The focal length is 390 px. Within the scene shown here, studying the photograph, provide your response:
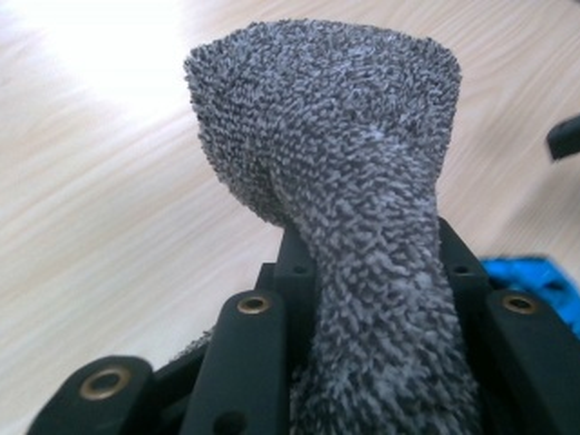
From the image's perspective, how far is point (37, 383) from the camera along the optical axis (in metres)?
0.19

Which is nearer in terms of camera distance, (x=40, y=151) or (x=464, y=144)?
(x=40, y=151)

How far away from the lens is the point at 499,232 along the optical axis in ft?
0.80

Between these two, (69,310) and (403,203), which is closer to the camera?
(403,203)

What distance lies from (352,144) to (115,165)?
0.675 ft

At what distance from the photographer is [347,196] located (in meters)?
0.08

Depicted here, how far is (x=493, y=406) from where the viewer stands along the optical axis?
0.06m

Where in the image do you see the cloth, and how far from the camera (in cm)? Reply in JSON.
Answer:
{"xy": [348, 218], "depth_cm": 7.6}

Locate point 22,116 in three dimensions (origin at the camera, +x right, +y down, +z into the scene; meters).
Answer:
(-0.169, -0.064, 0.265)

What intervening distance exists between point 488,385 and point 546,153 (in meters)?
0.28

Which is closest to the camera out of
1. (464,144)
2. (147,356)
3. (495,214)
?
(147,356)

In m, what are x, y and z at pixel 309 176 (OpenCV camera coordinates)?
(0.004, -0.009, 0.084)

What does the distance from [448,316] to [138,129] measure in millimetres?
247

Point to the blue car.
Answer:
(542, 290)

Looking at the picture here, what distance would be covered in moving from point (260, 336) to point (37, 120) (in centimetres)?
26.6

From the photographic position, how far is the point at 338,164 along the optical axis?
82 mm

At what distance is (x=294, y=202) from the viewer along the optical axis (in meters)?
0.09

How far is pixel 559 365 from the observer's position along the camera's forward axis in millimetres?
53

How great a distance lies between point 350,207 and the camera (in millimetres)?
77
